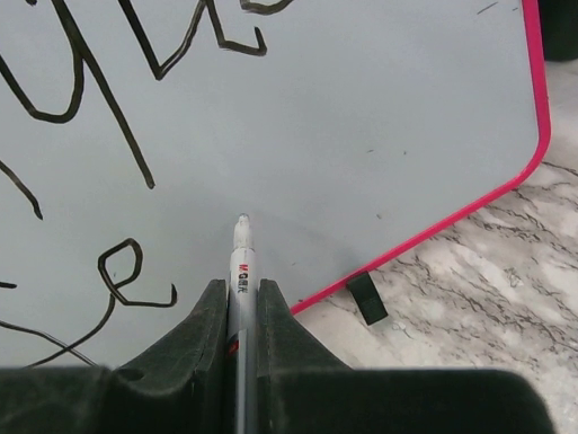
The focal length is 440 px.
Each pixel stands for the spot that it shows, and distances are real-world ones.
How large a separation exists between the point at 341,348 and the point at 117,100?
0.601ft

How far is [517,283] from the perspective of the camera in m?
0.250

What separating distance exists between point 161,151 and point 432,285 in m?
0.171

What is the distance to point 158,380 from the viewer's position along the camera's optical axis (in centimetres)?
6.9

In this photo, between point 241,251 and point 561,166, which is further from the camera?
point 561,166

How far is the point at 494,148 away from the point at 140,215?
0.175 meters

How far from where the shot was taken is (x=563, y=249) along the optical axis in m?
0.250

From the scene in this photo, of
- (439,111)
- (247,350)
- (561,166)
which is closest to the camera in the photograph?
(247,350)

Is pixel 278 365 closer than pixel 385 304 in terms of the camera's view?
Yes

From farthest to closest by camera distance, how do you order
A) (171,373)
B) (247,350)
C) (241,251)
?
(241,251)
(247,350)
(171,373)

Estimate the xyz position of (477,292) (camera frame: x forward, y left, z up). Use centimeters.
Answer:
(25.4, -10.6, -4.3)

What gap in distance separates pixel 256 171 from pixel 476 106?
10.6 cm

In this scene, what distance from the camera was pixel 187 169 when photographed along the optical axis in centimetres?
18.6

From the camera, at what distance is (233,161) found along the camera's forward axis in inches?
7.48

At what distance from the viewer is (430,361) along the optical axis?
0.249 metres

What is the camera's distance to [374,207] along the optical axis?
227 millimetres

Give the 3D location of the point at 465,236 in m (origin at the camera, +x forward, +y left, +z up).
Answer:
(0.263, -0.103, -0.011)

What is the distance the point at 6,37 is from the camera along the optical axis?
14.2 cm

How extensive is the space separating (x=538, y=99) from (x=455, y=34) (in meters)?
0.061

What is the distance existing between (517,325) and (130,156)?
218 mm

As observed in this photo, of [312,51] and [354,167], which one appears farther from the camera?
[354,167]

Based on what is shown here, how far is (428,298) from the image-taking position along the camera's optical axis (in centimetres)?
25.8

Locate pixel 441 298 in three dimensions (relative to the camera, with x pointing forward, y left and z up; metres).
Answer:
(0.257, -0.087, -0.047)
